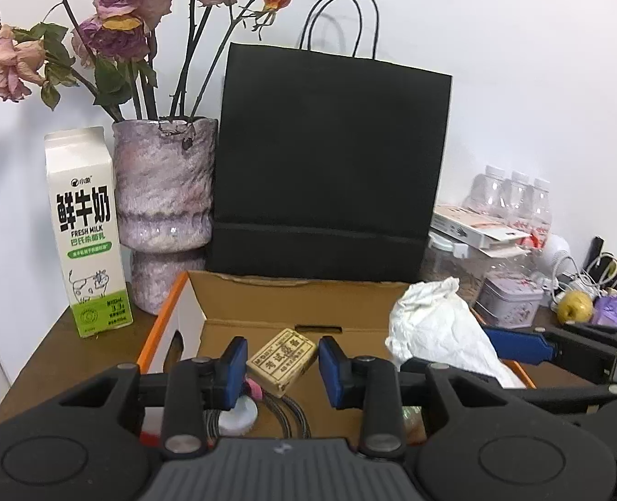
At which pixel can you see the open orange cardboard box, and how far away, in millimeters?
[286,306], 400 millimeters

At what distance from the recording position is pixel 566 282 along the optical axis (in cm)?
55.1

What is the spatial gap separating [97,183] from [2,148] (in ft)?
1.035

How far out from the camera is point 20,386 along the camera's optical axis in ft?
0.768

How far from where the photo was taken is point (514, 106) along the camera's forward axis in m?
0.465

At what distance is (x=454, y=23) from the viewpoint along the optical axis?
405 millimetres

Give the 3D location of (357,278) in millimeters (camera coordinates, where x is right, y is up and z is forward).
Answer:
(60, -34, 409)

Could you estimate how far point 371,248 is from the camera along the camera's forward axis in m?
0.398

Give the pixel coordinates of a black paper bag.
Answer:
(327, 162)

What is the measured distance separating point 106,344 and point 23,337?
0.404 metres

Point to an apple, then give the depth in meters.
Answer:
(576, 306), 0.438 meters

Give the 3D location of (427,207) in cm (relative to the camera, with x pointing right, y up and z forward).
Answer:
(14.0, 5.1, 38.4)

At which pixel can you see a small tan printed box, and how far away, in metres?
(281,358), 0.146 metres

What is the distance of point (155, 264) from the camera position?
1.223ft

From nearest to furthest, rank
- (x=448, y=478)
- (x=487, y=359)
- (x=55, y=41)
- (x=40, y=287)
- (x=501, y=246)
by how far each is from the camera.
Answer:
(x=448, y=478) < (x=487, y=359) < (x=55, y=41) < (x=501, y=246) < (x=40, y=287)

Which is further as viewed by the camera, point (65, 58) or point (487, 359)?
point (65, 58)

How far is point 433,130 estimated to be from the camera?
0.348m

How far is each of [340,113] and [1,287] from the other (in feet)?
2.202

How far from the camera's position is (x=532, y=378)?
0.348 metres

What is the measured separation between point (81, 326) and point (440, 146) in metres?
0.460

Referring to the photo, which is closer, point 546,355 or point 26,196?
point 546,355

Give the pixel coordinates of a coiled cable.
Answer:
(299, 414)

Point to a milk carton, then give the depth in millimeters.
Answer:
(87,231), 300 millimeters
